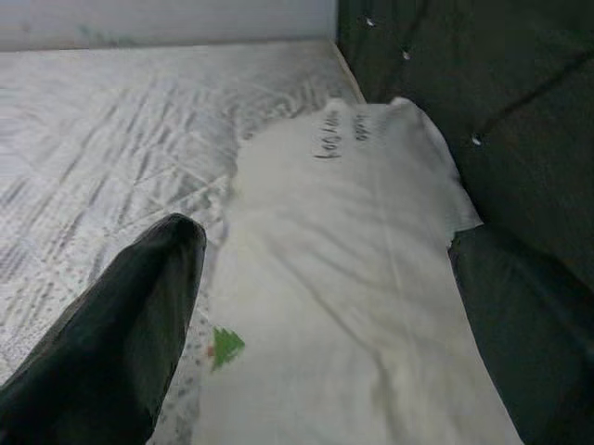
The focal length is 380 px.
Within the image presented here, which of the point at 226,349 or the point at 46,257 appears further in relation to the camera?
the point at 46,257

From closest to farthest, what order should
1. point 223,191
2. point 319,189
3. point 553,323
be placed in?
point 553,323 < point 319,189 < point 223,191

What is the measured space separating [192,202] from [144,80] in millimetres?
616

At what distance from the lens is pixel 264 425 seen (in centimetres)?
28.6

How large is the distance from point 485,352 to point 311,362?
22.8 cm

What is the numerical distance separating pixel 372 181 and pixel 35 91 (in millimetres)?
1074

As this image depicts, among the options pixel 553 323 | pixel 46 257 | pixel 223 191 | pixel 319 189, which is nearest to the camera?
pixel 553 323

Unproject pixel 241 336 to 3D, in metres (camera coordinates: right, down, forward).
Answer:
(-0.051, 0.107, 0.344)

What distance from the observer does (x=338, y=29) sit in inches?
49.27

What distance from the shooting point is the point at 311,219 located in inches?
15.56

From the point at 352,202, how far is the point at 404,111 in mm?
258

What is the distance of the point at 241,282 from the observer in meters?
0.38

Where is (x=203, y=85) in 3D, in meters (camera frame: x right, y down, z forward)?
(-0.265, -0.374, 1.060)

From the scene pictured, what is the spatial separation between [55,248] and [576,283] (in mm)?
686

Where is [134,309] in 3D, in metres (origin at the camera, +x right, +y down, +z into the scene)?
(-0.027, 0.015, 0.063)

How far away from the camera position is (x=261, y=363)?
1.036 feet

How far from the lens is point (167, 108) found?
37.78 inches

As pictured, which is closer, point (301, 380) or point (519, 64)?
point (301, 380)

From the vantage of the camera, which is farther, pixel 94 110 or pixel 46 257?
pixel 94 110

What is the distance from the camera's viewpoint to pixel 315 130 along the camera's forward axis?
53.6cm

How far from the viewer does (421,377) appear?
27.4 cm

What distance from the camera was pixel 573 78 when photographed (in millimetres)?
312

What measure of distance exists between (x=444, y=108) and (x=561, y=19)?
8.79 inches
